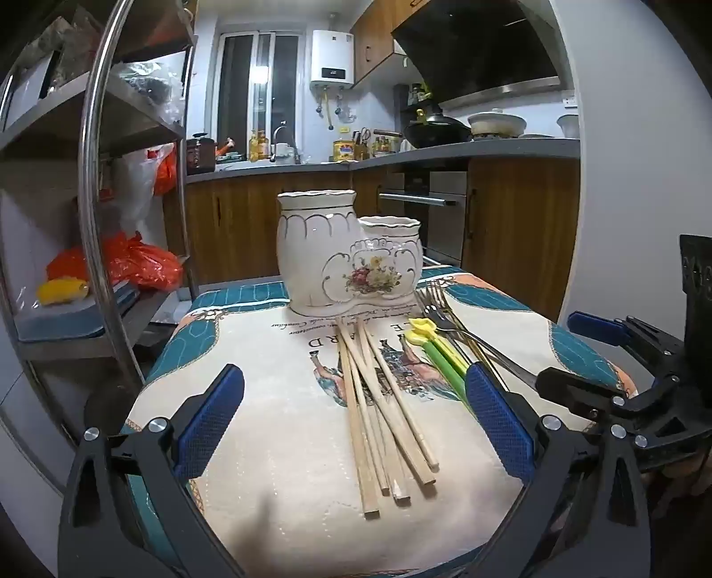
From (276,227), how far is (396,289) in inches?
57.25

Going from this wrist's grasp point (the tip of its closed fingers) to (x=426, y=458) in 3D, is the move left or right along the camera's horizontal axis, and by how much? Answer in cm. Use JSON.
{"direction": "right", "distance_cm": 4.1}

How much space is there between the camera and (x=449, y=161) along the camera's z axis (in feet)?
2.598

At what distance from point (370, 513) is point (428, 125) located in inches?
52.91

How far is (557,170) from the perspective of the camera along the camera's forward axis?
0.429m

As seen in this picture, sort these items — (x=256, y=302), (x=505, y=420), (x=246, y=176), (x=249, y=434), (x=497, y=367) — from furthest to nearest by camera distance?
(x=246, y=176) → (x=256, y=302) → (x=497, y=367) → (x=249, y=434) → (x=505, y=420)

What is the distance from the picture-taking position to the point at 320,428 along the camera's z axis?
0.152 meters

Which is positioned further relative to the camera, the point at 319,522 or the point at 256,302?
the point at 256,302

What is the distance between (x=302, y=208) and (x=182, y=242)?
722mm

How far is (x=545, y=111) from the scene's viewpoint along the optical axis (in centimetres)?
79.0

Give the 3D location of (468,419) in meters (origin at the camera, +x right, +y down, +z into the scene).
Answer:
(0.075, 0.083, 0.152)

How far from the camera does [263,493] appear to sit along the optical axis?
105mm

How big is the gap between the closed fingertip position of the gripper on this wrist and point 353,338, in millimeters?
127

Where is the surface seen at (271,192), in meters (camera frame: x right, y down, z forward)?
(-0.490, -0.596, 1.525)

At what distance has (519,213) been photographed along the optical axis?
56.3 cm

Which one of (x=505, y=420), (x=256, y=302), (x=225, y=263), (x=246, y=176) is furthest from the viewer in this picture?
(x=225, y=263)

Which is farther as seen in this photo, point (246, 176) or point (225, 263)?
point (225, 263)

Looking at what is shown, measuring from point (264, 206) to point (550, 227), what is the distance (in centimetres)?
148.4

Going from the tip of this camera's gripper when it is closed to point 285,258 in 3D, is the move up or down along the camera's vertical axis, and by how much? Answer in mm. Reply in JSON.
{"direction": "up", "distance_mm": 69}

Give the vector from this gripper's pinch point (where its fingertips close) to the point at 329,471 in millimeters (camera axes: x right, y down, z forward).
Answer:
(-12, 61, -8)

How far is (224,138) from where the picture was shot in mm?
1838

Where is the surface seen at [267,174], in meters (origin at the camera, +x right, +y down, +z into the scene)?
(-0.510, -0.694, 1.477)

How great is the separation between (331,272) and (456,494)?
222 millimetres

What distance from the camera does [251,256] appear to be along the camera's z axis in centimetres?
162.2

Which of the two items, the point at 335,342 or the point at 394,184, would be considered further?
the point at 394,184

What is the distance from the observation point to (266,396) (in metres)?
0.178

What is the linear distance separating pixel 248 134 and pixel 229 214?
0.944 metres
